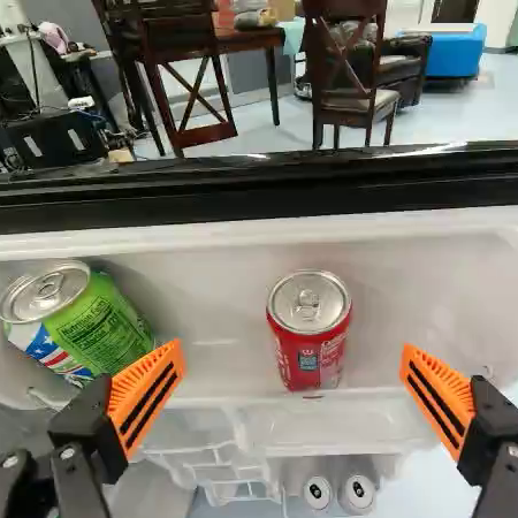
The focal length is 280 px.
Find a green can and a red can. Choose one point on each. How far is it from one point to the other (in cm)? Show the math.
Green can: pixel (66, 311), depth: about 16.3 cm
Red can: pixel (309, 307), depth: about 17.5 cm
Gap in the image plane: about 14.6 cm
Depth gap = 17.5 - 16.3 = 1.2 cm
Straight-line distance = sqrt(gap in the image plane^2 + depth gap^2) = sqrt(14.6^2 + 1.2^2) = 14.6 cm
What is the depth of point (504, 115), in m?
2.575
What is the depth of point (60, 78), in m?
1.388
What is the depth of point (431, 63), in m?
3.006
